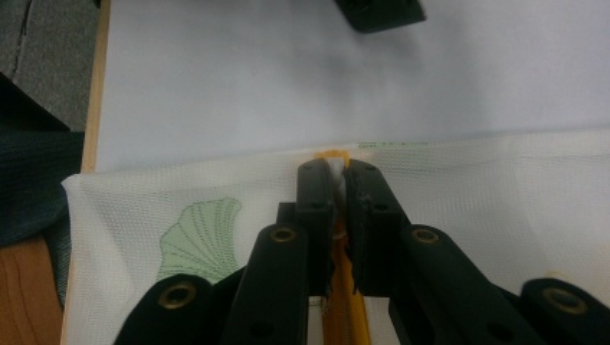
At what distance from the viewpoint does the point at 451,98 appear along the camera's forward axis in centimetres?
13.2

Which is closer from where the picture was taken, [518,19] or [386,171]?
[386,171]

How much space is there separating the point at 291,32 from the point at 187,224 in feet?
0.309

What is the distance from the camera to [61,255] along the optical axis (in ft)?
0.619

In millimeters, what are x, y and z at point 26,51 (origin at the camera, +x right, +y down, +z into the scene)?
(-937, -409, 1049)

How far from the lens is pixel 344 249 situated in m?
0.091

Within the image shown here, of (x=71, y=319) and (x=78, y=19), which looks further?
(x=78, y=19)

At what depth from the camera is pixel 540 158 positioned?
4.87 inches

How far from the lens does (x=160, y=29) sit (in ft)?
0.466

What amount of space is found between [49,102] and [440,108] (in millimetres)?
1243

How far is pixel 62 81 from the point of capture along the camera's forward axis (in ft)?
3.323

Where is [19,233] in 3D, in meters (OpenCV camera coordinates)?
(-0.170, 0.037, 0.185)

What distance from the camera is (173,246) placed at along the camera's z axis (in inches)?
4.54

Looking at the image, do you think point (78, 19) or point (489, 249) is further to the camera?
point (78, 19)

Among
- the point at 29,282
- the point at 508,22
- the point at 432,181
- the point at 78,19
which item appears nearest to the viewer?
the point at 432,181

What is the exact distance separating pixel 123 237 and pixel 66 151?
13.7 cm

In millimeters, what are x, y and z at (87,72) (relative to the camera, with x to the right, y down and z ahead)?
(-714, -328, 1019)

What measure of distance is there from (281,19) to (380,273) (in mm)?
120

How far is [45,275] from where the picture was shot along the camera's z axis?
181mm

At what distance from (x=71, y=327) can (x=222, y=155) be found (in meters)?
0.081

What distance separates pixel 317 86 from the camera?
5.25 inches

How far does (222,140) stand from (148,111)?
1.37 inches

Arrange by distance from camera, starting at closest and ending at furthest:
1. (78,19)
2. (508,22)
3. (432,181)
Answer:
1. (432,181)
2. (508,22)
3. (78,19)
